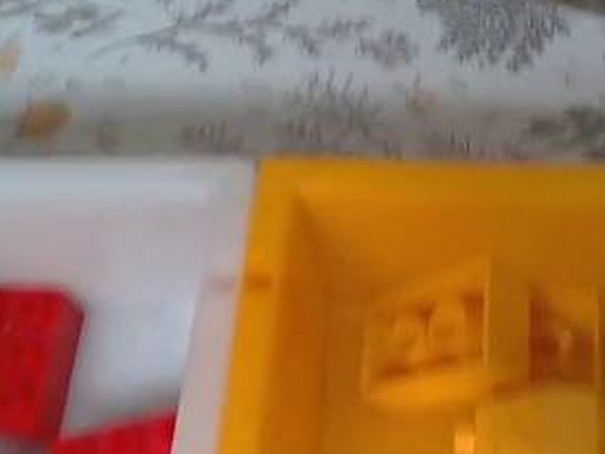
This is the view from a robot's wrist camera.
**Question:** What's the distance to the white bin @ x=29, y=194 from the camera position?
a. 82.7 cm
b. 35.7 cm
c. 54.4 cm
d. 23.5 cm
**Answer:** d

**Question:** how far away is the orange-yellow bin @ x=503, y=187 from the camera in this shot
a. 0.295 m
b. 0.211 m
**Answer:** b

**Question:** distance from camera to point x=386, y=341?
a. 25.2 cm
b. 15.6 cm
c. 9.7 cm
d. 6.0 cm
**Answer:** a

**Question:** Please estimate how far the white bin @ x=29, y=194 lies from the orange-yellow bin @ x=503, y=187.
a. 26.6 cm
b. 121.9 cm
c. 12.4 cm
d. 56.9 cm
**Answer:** c

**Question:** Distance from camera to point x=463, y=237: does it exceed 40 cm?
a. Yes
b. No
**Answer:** b

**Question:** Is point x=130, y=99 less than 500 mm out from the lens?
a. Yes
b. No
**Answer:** a

